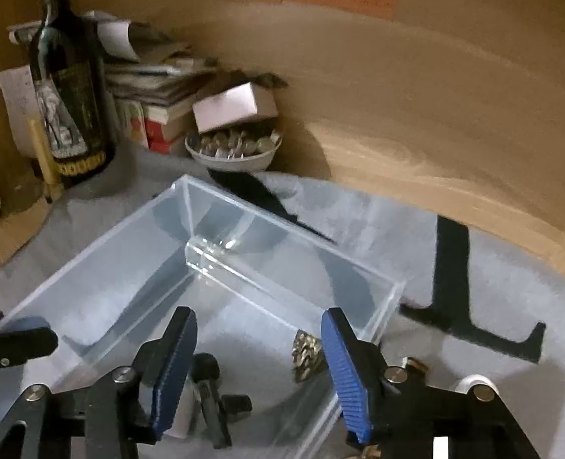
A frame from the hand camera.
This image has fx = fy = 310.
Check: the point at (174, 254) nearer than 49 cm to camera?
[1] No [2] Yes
2
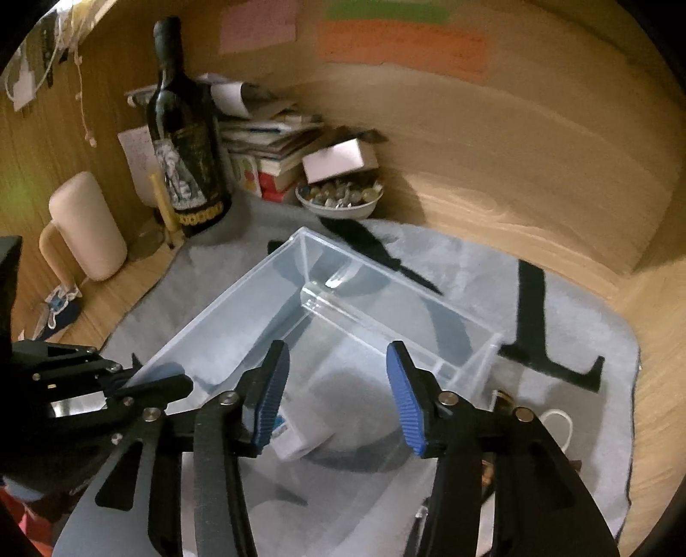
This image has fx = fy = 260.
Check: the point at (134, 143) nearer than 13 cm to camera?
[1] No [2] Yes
1
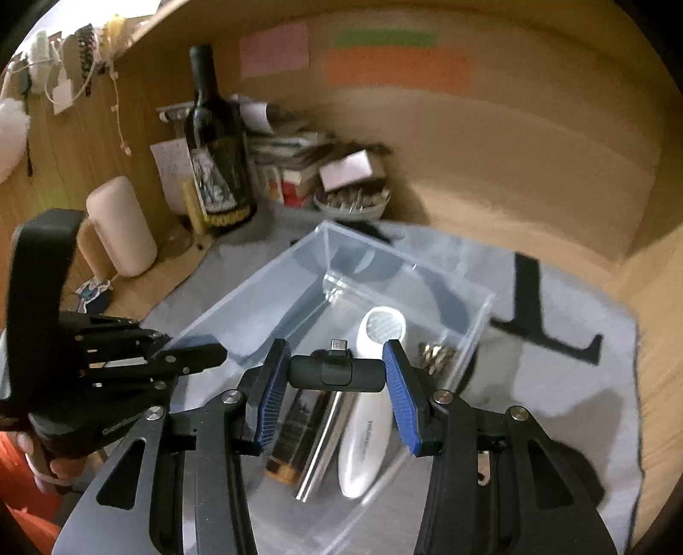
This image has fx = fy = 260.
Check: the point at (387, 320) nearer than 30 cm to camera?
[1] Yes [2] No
1
